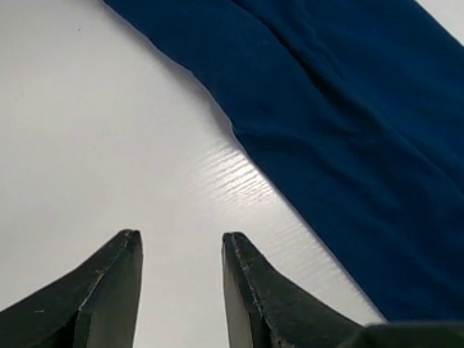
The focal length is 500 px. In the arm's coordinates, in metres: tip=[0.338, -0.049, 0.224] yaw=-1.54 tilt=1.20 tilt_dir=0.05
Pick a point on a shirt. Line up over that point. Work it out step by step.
Shirt: at (348, 102)
Where the gripper would land: (212, 301)
Gap right in the picture ≈ 0.102 m
Gap up in the picture ≈ 0.136 m
Picture right, in the arm's axes = (cos(yaw), sin(yaw)) = (cos(-1.54), sin(-1.54)) = (0.031, -1.000)
Picture up, in the arm's axes = (-sin(yaw), cos(yaw)) = (1.000, 0.031)
Move = gap right × picture right + gap up × picture up = 0.102 × (0.031, -1.000) + 0.136 × (1.000, 0.031) = (0.139, -0.098) m
New position = tip + move = (0.338, -0.049) + (0.139, -0.098) = (0.477, -0.147) m
Length of the move = √(0.139² + (-0.098)²) = 0.170 m
Lined up already (within 0.02 m)? 0.170 ≥ 0.02, so no
